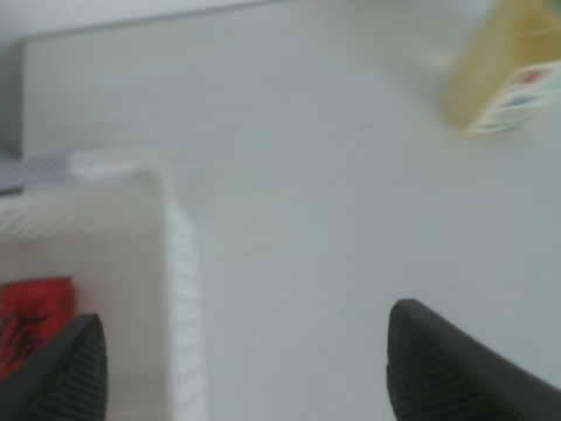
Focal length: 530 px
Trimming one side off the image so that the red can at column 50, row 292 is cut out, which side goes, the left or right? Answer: Left
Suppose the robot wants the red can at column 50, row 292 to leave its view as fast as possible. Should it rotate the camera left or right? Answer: Right
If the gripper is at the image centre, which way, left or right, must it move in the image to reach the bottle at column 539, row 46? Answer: Right
